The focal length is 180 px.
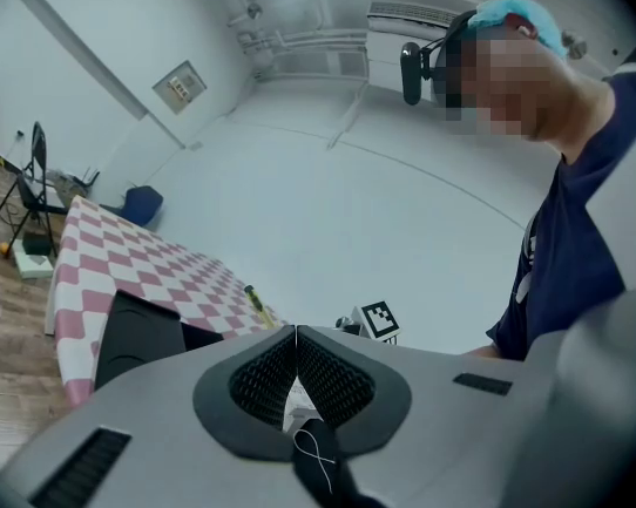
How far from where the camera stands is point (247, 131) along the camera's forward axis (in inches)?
63.67

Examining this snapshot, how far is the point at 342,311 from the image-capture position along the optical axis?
101.8 cm

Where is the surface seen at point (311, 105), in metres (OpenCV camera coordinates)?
(-0.028, -1.615, 1.549)

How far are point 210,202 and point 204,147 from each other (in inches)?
39.31

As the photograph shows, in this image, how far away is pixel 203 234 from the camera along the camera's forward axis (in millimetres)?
1334

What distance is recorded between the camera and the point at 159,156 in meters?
1.467

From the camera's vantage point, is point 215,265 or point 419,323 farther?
point 215,265

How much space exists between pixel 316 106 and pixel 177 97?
168.5 centimetres

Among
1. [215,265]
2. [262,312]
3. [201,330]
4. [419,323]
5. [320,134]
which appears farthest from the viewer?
[320,134]

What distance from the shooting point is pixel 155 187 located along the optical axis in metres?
1.540

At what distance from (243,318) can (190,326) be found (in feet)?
1.239

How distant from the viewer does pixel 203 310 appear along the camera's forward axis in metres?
0.512

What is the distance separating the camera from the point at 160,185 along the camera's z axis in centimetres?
156.3

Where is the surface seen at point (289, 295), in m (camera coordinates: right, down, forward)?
(-0.176, 0.259, 1.091)

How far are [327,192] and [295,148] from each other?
596 mm

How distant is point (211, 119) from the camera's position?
68.40 inches

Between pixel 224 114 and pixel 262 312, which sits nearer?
pixel 262 312

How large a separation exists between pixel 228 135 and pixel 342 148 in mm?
1428

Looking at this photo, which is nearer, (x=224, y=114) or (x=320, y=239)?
(x=320, y=239)

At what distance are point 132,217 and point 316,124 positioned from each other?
2.096m

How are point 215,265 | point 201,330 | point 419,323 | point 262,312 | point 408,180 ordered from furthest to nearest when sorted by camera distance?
point 408,180
point 215,265
point 419,323
point 201,330
point 262,312

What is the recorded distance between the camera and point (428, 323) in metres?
0.915

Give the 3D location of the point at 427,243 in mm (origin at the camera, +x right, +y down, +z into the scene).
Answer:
(678, -55, 1024)
